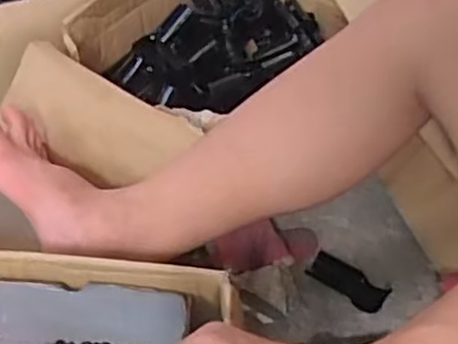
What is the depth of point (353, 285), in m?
0.701
